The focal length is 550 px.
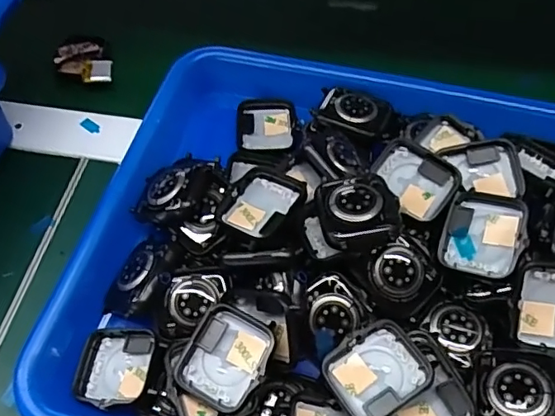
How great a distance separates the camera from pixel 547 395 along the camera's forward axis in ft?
0.75

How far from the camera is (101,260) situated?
0.922 feet

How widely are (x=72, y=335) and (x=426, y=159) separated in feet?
0.65

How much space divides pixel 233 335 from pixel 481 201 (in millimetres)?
140

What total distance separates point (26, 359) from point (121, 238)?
0.07 metres

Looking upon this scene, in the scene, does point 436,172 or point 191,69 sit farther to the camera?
point 191,69

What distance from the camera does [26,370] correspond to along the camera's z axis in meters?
0.25

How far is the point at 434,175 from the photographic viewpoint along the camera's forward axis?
0.953ft

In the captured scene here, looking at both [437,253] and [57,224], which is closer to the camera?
[437,253]

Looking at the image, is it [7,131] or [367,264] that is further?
[7,131]

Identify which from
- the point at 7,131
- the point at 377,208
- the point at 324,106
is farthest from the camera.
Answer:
the point at 7,131

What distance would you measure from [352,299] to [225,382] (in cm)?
7.0

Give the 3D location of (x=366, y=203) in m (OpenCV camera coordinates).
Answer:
(0.041, -0.002, 0.258)

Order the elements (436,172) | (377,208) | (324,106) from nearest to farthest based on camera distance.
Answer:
(377,208)
(436,172)
(324,106)

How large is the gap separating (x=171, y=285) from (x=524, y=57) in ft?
6.26

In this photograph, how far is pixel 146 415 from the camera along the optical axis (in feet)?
0.82

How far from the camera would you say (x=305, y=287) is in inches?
10.26

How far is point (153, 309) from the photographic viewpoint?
0.874ft

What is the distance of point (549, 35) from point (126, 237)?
1.90m

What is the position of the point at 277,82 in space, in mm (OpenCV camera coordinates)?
(0, -80, 352)

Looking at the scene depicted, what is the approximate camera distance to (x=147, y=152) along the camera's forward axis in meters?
0.31

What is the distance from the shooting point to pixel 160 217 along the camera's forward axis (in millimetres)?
280

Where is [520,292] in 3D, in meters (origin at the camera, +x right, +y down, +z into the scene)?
(0.111, 0.039, 0.256)
